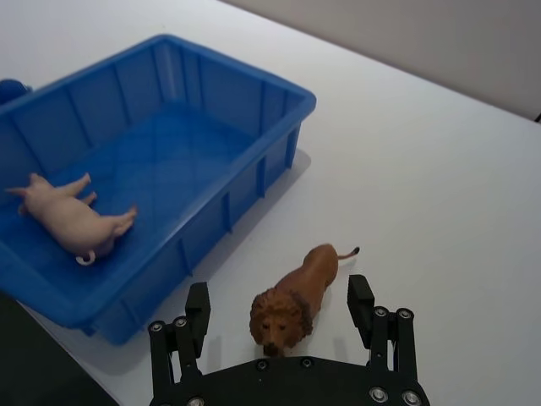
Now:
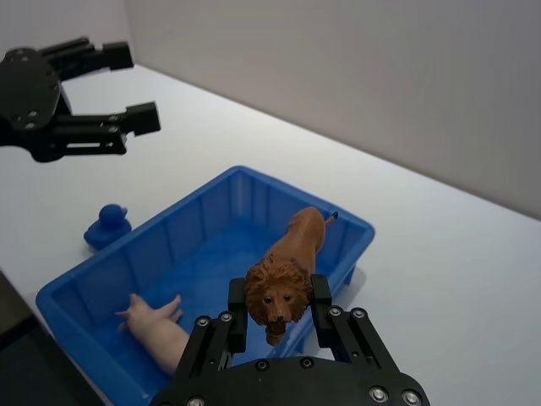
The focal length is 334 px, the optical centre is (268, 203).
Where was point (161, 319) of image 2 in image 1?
[63, 196]
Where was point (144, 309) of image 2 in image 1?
[44, 187]
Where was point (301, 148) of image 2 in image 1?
[252, 35]
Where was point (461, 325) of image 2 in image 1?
[406, 205]
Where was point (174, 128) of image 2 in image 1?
[103, 12]
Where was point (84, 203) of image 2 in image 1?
out of view
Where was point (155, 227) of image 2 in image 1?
[53, 95]
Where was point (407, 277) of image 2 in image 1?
[355, 162]
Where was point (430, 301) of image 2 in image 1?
[376, 184]
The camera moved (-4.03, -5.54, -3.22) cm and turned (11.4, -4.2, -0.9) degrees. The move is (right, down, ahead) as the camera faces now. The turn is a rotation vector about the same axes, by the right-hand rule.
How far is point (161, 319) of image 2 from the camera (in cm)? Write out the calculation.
Match in image 1: (63, 196)
Lens distortion: small
Corrected for the turn = (63, 196) rotated by (-11.4, 4.2, 0.9) degrees = (92, 259)
Shift in x = 92 - 161 = -69 px
Pixels from centre = 92 - 268 = -176 px
Depth = (focal length * move right - pixels from centre * move ahead) / shift = (334 * (-4.03) - (-176) * (-3.22)) / (-69) = (-1346.02 - 566.72) / (-69) = -1912.74 / (-69) = 27.7 cm
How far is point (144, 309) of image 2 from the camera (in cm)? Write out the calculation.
Match in image 1: (44, 187)
Lens distortion: small
Corrected for the turn = (44, 187) rotated by (-11.4, 4.2, 0.9) degrees = (76, 250)
Shift in x = 76 - 144 = -68 px
Pixels from centre = 76 - 268 = -192 px
Depth = (focal length * move right - pixels from centre * move ahead) / shift = (334 * (-4.03) - (-192) * (-3.22)) / (-68) = (-1346.02 - 618.24) / (-68) = -1964.26 / (-68) = 28.9 cm
